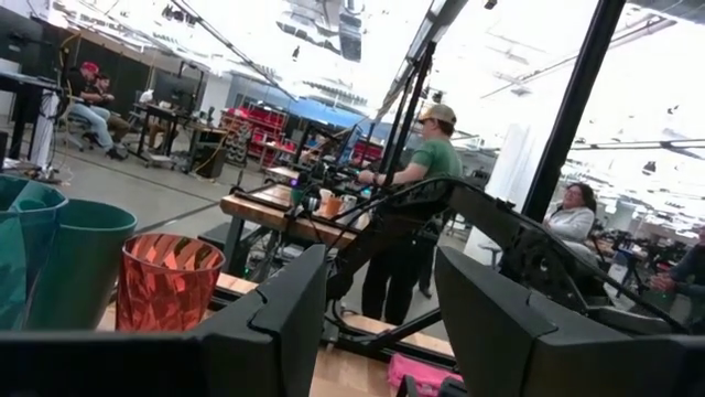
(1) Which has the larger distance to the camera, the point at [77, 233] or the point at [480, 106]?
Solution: the point at [480, 106]
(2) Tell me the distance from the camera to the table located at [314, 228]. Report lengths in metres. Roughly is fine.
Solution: approximately 1.8m
